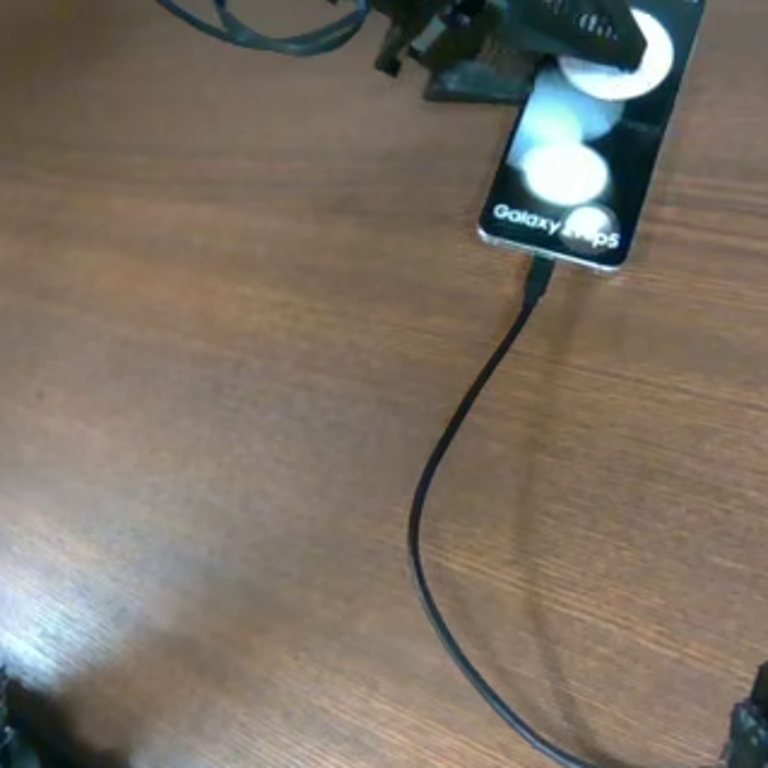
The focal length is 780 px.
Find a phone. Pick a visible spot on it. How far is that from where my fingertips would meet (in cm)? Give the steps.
Where the fingertips would meet: pixel (371, 694), depth ≈ 9.5 cm
Phone: pixel (581, 155), depth ≈ 39.0 cm
Ahead = object depth − fingertip depth = 39.0 − 9.5 = 29.5 cm
Right of the fingertips ≈ 10.4 cm
Down from the fingertips ≈ -16.1 cm
Total distance = √(ahead² + right² + down²) = √(29.5² + 10.4² + (-16.1)²) = 35.2 cm
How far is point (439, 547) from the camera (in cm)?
34.6
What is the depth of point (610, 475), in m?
0.327
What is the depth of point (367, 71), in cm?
49.3
